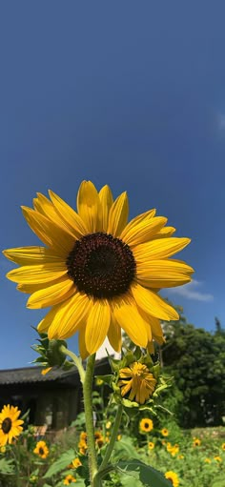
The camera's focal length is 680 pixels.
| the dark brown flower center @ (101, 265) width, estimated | 5.4 cm. |
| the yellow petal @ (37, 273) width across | 1.4 cm. |
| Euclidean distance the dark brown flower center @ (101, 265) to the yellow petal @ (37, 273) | 5.4 cm. |
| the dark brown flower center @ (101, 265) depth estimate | 55.7 cm. |
